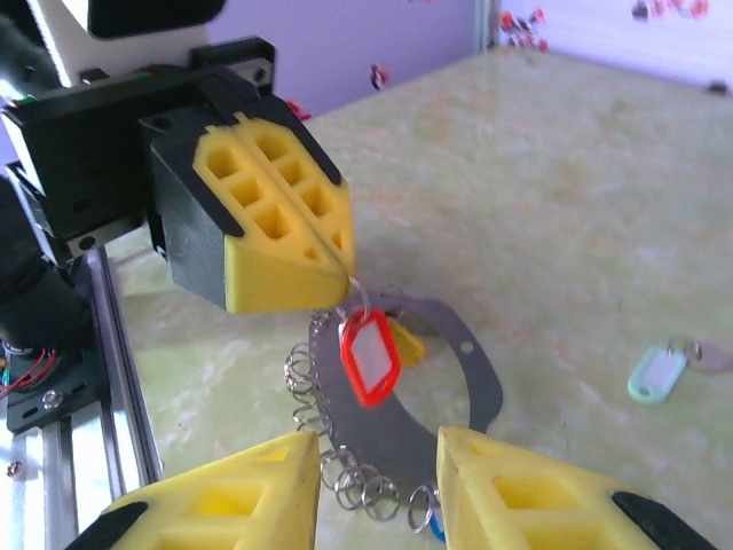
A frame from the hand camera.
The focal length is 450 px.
1. Estimate depth: the spot at (x=386, y=297). I need it in mm.
373 mm
2. Report the point-to-point distance between the spot at (x=152, y=515) and the yellow key at (x=407, y=342). I need it in mm.
280 mm
3. Which one is closer up, the red key at (x=370, y=354) or the yellow key at (x=407, y=342)?
the red key
4. camera to the spot at (x=473, y=78) distance pls
I need it in mm.
685 mm
5. Give the 3D distance separating the spot at (x=386, y=297) and the red key at (x=370, y=354). I need it in mm.
225 mm
